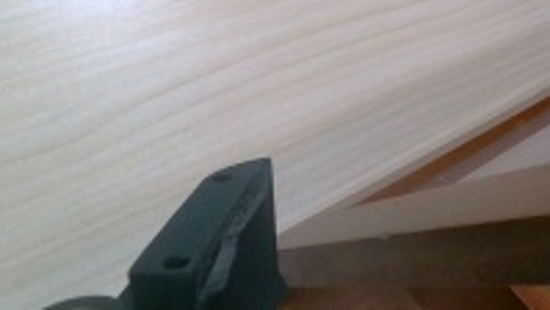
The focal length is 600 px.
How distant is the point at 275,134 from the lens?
0.257m

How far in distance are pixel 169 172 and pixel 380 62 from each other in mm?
118

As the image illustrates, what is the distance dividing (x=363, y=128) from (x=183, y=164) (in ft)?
0.258

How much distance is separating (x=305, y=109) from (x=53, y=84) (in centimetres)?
10.1

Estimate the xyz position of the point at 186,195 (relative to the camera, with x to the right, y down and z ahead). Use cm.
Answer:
(-3.2, 1.5, 23.4)

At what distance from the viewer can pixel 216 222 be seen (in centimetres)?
8.5

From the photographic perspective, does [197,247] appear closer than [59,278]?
Yes

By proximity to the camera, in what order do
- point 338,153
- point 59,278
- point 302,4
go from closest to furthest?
1. point 59,278
2. point 338,153
3. point 302,4

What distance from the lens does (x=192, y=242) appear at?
0.080m

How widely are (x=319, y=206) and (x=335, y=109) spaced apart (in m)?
0.053

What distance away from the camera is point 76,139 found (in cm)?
24.3

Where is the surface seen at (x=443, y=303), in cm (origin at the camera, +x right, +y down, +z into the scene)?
(6.2, 5.5, 21.5)

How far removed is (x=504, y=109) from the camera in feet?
0.937

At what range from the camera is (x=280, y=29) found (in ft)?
0.974

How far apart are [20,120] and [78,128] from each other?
0.020 meters

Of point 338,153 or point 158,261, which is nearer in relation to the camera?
point 158,261

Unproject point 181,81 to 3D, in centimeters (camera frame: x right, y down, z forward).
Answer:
(-3.8, -3.1, 26.8)

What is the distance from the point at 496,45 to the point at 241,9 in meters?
0.137

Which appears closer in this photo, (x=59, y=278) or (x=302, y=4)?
(x=59, y=278)

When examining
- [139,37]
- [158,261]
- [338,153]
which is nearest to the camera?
[158,261]

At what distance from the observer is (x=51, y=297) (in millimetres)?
205

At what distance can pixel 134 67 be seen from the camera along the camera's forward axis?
26.8 centimetres

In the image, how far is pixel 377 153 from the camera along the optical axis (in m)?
0.258
